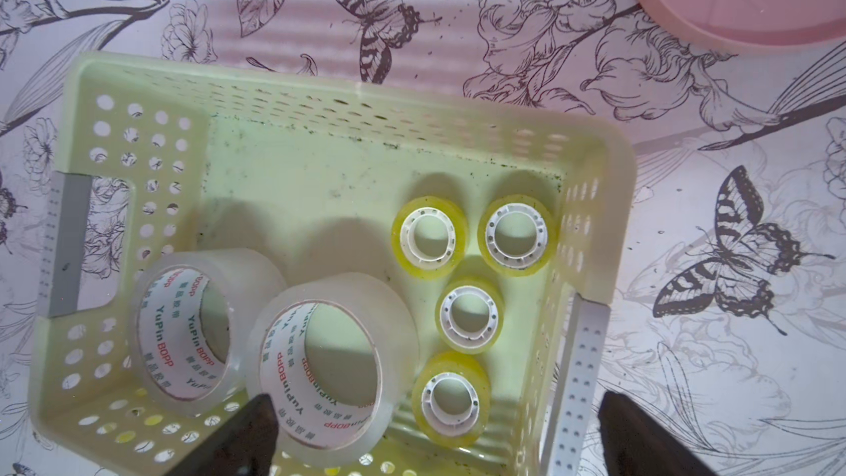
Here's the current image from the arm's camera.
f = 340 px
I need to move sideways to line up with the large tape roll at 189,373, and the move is 7.0 in left.
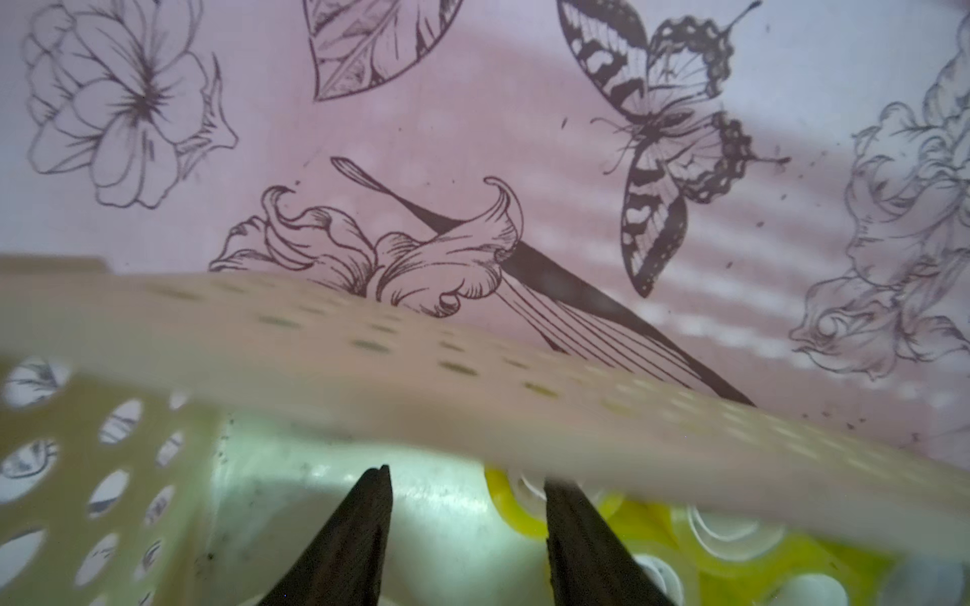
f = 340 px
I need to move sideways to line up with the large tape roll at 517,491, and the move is 0.6 in right.
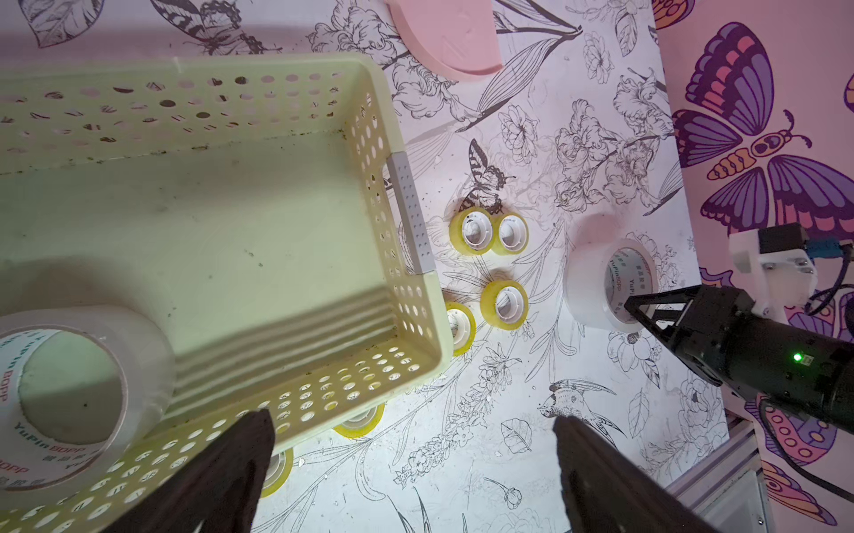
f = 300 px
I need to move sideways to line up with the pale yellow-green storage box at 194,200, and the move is 6.6 in left.
